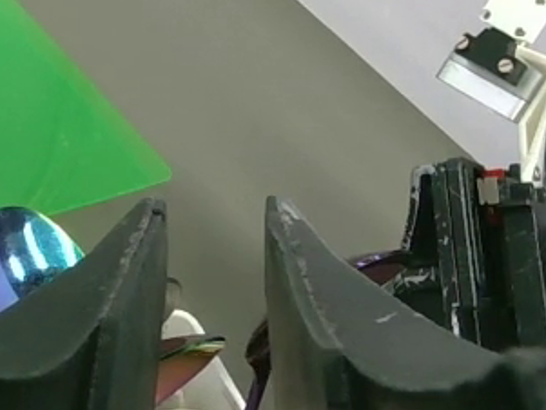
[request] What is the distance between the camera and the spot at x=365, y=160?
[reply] about 20.2 inches
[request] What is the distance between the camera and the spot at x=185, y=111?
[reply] about 18.3 inches
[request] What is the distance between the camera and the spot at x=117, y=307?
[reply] about 3.5 inches
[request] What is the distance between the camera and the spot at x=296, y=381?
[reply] about 3.1 inches
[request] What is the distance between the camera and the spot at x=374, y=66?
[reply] about 25.1 inches
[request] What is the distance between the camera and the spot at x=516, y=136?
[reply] about 23.2 inches
